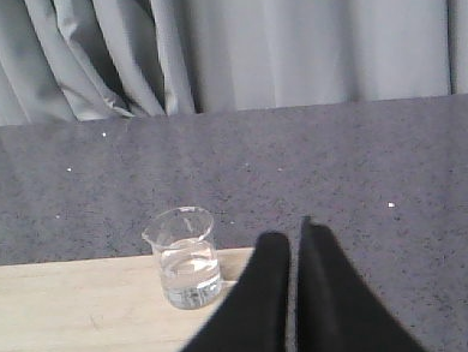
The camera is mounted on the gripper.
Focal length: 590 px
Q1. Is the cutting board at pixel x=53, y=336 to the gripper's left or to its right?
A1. Going by the photo, left.

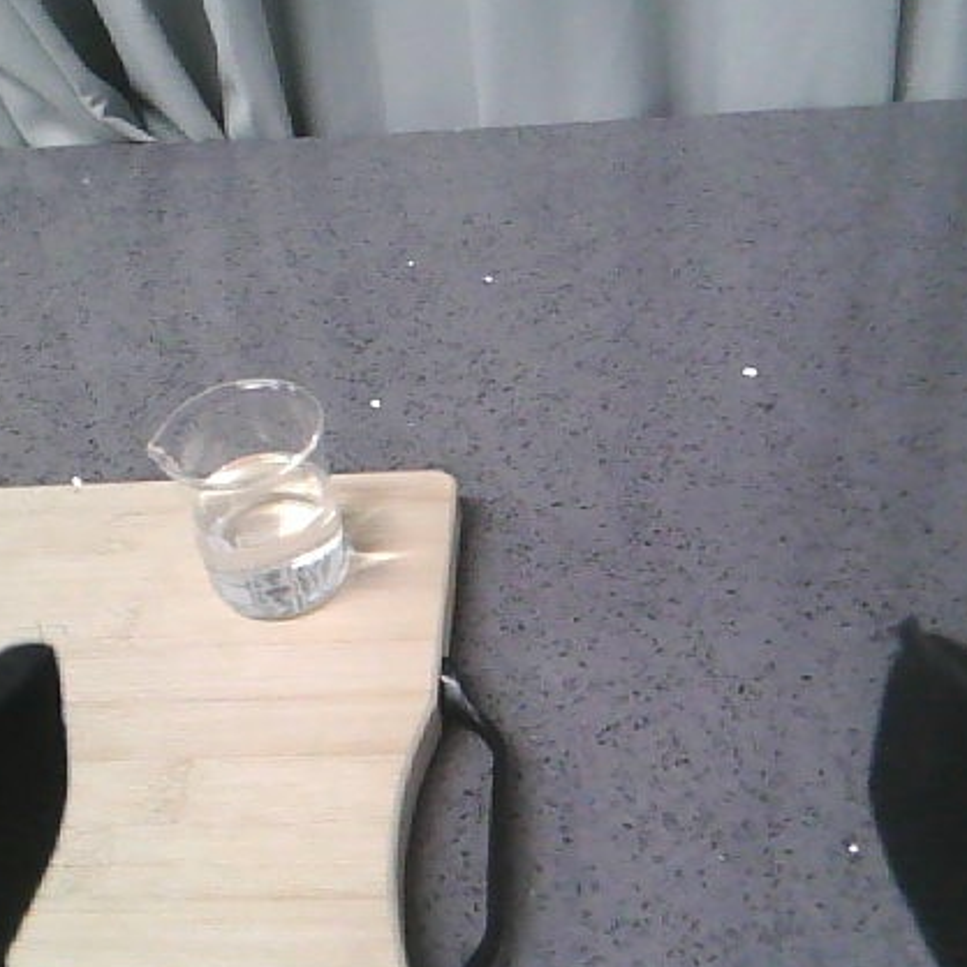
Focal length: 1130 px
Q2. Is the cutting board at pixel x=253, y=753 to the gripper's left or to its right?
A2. Going by the photo, left.

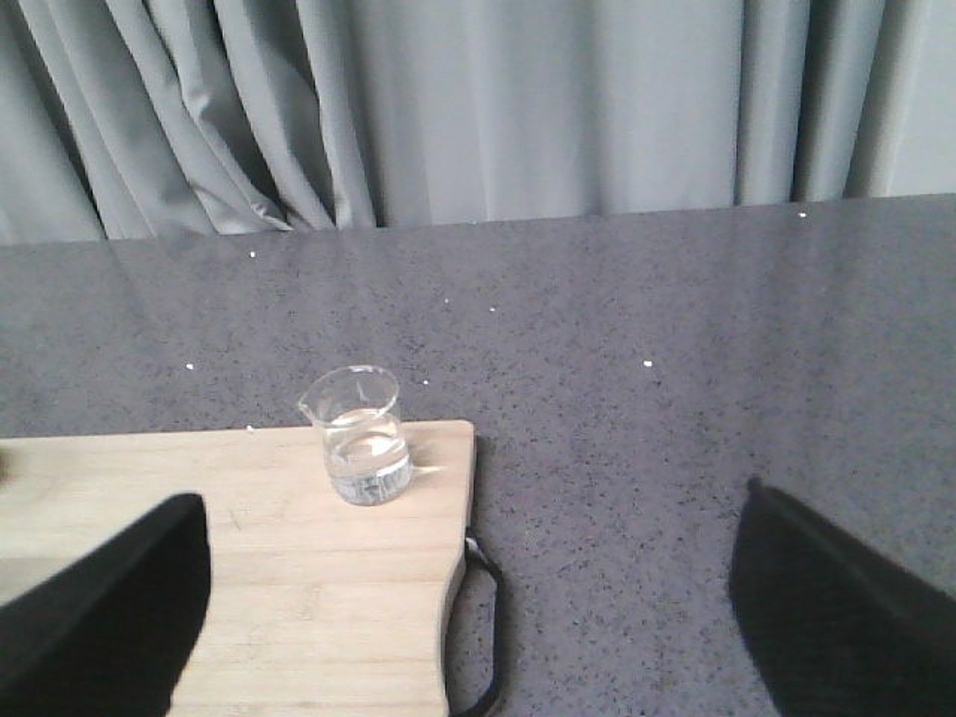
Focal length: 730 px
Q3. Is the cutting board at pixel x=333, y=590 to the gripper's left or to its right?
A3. Going by the photo, left.

